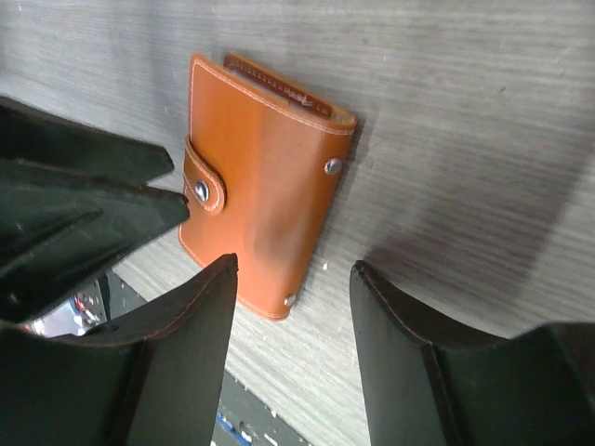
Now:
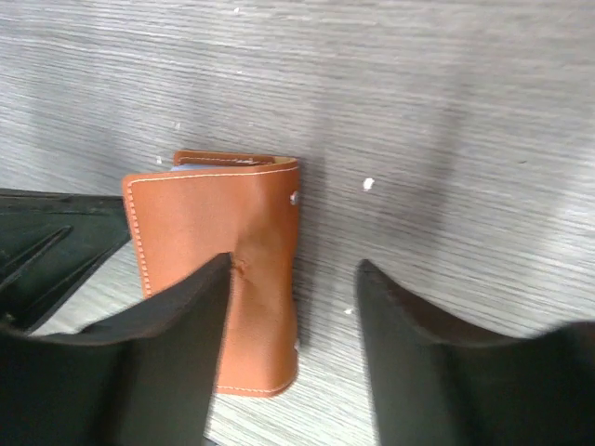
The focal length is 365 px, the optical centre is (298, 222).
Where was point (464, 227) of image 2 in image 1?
[433, 177]
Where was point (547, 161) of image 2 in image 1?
[533, 86]
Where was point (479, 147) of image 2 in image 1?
[447, 73]
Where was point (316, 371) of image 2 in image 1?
[302, 324]
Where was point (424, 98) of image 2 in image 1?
[382, 16]
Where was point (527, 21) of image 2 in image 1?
out of view
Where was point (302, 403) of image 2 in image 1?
[293, 354]
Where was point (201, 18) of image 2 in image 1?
out of view
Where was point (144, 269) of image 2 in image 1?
moved
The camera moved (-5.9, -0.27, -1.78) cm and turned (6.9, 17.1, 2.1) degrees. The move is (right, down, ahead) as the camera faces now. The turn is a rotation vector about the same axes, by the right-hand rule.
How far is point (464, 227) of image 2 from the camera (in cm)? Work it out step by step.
Match in image 1: (433, 177)
Lens distortion: small
Corrected for the turn = (433, 177) rotated by (-6.9, -17.1, -2.1) degrees = (317, 220)
Parallax in x = 317 - 464 = -147 px
Pixels from centre = 317 - 298 = 19 px
Depth = (focal length * move right - pixels from centre * move ahead) / parallax = (365 * (-5.9) - 19 * (-1.78)) / (-147) = (-2153.5 - (-33.82)) / (-147) = -2119.68 / (-147) = 14.4 cm
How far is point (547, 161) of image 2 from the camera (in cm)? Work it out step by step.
Match in image 1: (533, 86)
Lens distortion: small
Corrected for the turn = (533, 86) rotated by (-6.9, -17.1, -2.1) degrees = (392, 142)
Parallax in x = 392 - 547 = -155 px
Pixels from centre = 392 - 298 = 94 px
Depth = (focal length * move right - pixels from centre * move ahead) / parallax = (365 * (-5.9) - 94 * (-1.78)) / (-155) = (-2153.5 - (-167.32)) / (-155) = -1986.18 / (-155) = 12.8 cm
